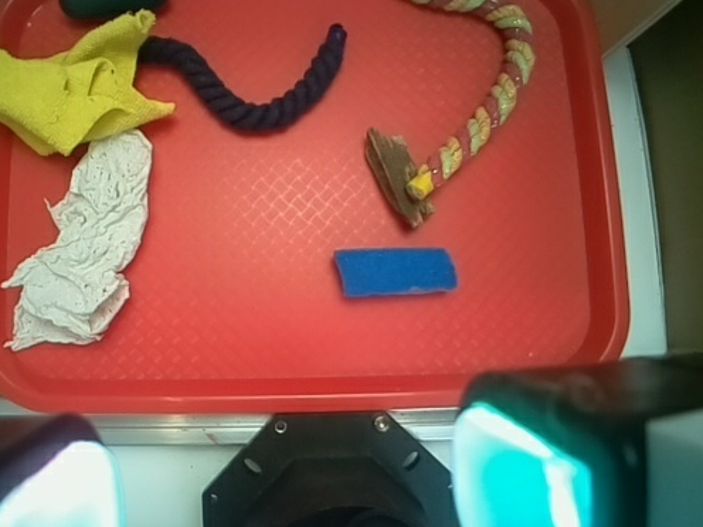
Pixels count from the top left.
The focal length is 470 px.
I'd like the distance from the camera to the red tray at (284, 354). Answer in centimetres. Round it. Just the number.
29

